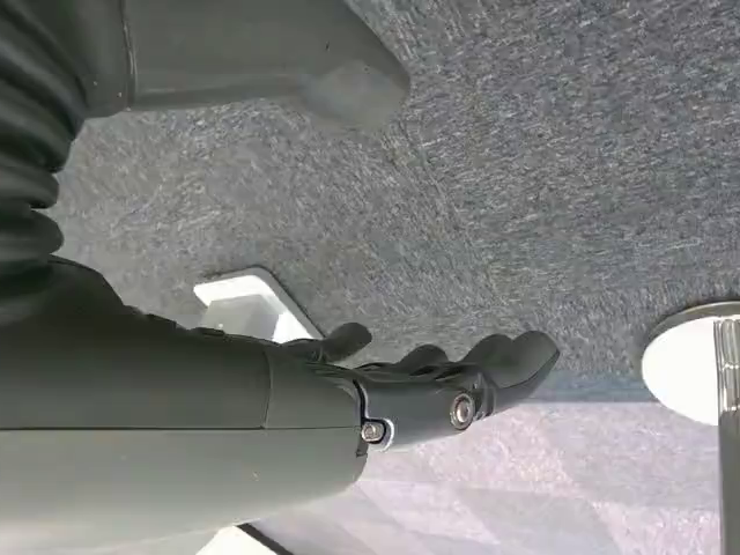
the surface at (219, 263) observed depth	47.7 in.
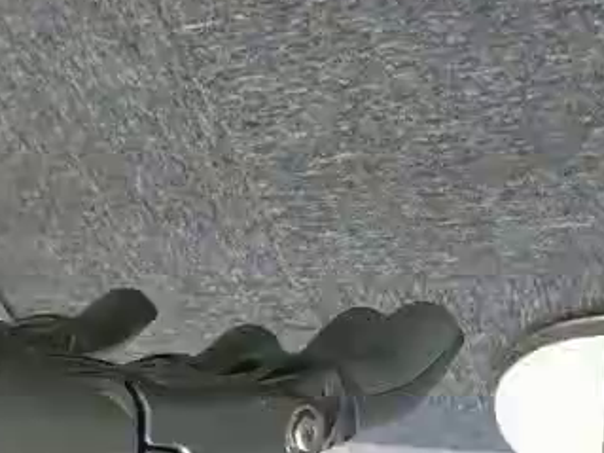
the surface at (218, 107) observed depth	33.3 in.
